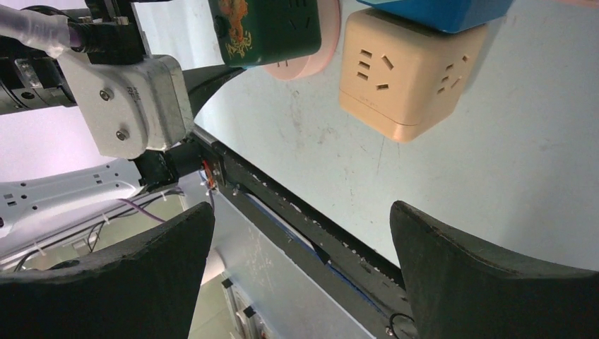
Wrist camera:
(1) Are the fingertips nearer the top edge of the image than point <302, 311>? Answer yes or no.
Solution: Yes.
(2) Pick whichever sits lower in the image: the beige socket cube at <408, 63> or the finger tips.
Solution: The finger tips.
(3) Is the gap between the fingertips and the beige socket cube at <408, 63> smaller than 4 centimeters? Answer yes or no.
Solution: No.
